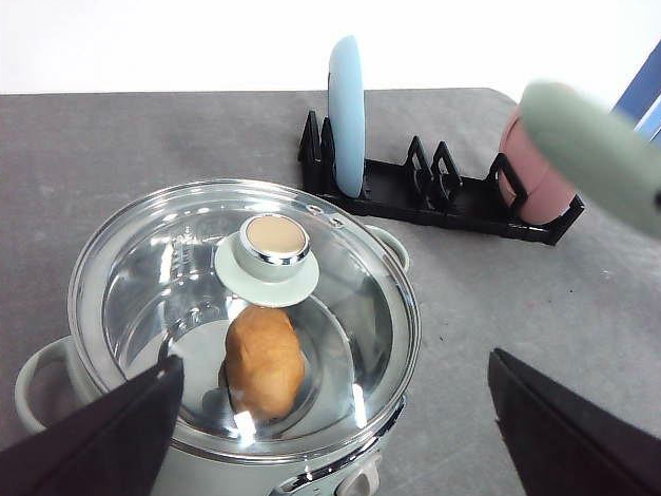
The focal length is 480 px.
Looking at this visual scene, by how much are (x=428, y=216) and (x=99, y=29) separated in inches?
20.44

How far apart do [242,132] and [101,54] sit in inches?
8.49

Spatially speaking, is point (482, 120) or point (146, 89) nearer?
point (146, 89)

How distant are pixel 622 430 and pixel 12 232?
566 millimetres

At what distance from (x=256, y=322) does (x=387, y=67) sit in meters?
0.741

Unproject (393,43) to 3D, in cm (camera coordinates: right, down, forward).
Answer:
(12.1, -39.1, 92.0)

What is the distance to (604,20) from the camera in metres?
1.174

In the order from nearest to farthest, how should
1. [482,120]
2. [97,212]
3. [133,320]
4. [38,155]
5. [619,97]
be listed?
[133,320], [97,212], [38,155], [482,120], [619,97]

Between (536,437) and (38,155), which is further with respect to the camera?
(38,155)

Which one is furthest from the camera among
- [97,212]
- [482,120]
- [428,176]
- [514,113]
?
[482,120]

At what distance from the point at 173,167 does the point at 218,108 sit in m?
0.178

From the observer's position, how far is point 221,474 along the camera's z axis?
10.74 inches

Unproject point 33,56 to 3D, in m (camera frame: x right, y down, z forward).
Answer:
(-0.391, -0.252, 0.644)

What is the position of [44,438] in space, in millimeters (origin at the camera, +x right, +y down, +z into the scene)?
(-50, 33, 85)

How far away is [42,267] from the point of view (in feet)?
1.583

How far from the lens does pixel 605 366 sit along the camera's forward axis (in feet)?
1.942

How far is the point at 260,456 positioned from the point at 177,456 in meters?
0.046

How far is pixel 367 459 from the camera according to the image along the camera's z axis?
0.316 metres

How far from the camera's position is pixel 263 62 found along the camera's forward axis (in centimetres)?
81.5

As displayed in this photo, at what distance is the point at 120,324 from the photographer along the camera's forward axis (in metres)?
0.356

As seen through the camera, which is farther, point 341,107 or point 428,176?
point 428,176

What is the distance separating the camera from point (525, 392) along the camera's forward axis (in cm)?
10.3

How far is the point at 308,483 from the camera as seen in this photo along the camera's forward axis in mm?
289
